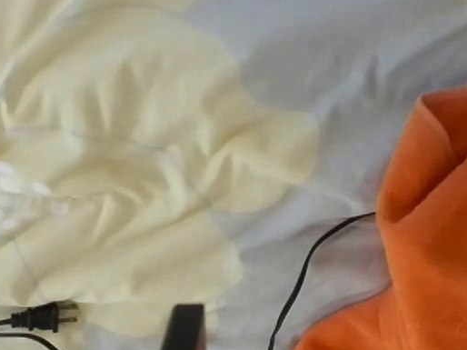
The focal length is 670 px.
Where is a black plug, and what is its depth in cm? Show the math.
Pixel: (54, 314)
Endpoints: (10, 322), (76, 314)
Size in pixels = √((76 − 10)² + (322 − 314)²) = 66 px
Physical size ≈ 5.2 cm
Distance from the camera = focal length × physical size / size in pixels = 670 × 5.2 / 66 = 52.8 cm
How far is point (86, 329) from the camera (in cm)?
56.1
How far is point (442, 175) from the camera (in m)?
0.450
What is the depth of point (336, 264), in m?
0.534
